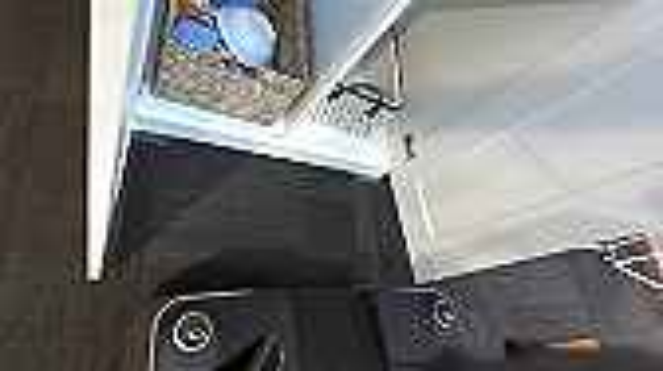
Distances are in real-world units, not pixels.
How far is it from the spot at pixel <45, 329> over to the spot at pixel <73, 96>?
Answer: 496 millimeters
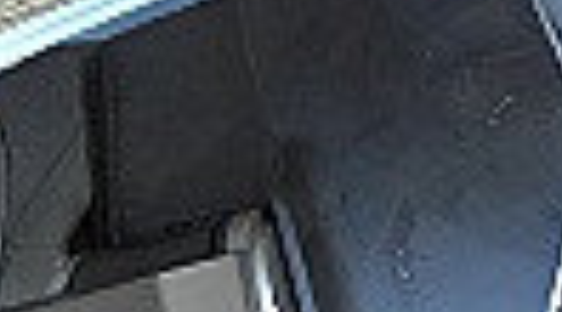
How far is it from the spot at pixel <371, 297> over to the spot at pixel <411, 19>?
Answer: 224 millimeters
